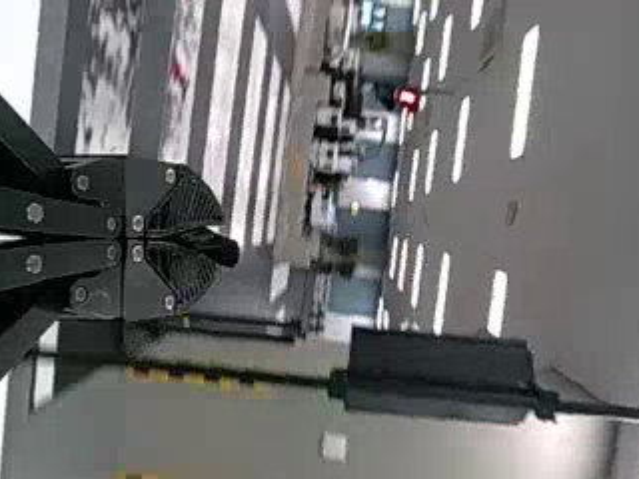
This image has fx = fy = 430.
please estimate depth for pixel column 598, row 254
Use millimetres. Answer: About 2575 millimetres.
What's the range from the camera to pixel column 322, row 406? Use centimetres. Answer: Pixel column 322, row 406 sits about 230.7 centimetres away.
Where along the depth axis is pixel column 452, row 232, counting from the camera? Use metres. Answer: About 6.311 metres.
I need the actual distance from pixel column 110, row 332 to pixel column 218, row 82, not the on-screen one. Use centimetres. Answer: approx 196.1 centimetres
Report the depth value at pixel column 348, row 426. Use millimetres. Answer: Looks like 2296 millimetres.
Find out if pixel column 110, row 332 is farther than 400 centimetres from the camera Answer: No.
